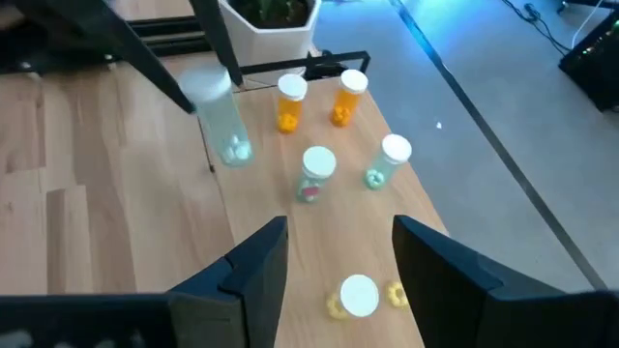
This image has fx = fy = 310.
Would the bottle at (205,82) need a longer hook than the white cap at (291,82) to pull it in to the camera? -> no
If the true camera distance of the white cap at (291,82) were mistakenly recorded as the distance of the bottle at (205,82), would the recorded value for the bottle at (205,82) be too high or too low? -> too high
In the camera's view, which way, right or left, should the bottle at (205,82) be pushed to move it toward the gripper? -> right
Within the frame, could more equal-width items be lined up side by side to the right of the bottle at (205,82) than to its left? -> yes
